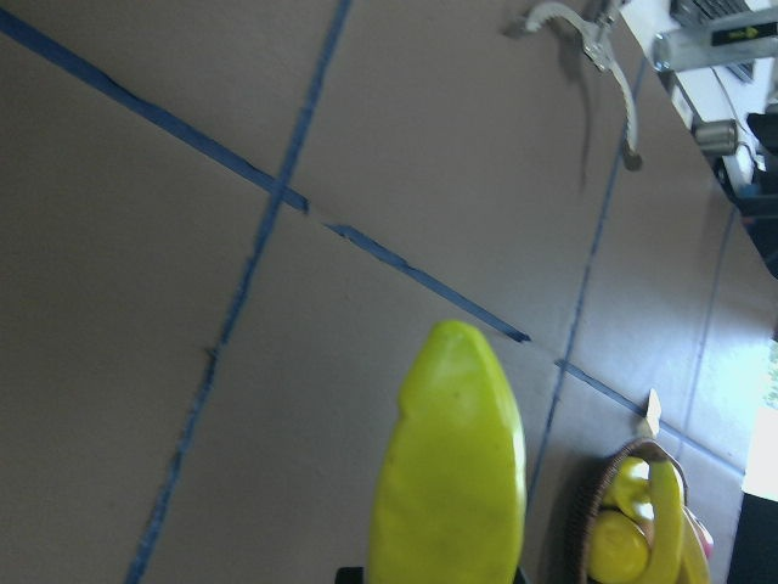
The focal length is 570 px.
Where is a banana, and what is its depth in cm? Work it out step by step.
Pixel: (446, 526)
Opposite edges: (388, 450), (524, 461)
Size in pixels = sqrt((524 - 388)^2 + (461 - 450)^2) = 136 px
Physical size: about 3.1 cm
Depth = focal length * physical size / size in pixels = 570 * 3.1 / 136 = 13.0 cm
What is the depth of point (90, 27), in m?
0.28
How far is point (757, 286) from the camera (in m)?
1.11
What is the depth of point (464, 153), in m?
0.48
